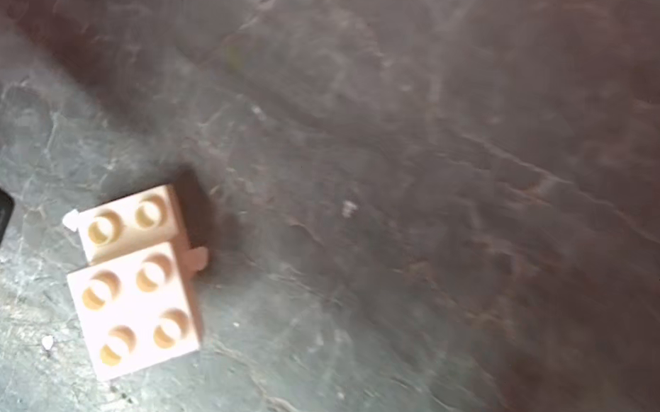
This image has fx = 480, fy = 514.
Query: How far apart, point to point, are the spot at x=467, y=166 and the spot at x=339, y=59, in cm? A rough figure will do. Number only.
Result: 6
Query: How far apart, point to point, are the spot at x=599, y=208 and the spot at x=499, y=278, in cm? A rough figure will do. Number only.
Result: 5
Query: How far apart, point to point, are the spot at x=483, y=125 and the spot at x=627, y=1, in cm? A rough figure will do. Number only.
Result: 7
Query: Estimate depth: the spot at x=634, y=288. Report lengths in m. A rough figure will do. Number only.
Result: 0.20
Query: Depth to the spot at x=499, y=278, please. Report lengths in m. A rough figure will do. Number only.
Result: 0.19
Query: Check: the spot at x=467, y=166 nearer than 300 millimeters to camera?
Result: Yes.
